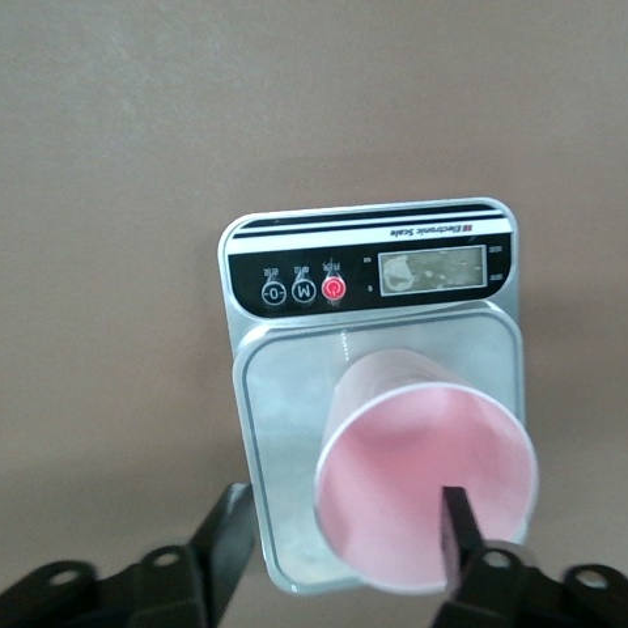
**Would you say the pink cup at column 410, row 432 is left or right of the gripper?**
Right

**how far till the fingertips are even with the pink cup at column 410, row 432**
0.095 m

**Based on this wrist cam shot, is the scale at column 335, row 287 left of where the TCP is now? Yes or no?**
Yes

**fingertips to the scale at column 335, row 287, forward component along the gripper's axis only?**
0.093 m

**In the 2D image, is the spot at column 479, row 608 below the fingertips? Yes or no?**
Yes

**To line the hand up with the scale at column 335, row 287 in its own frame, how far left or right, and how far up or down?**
Left 0.011 m / up 0.070 m

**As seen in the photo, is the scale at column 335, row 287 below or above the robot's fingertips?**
Above

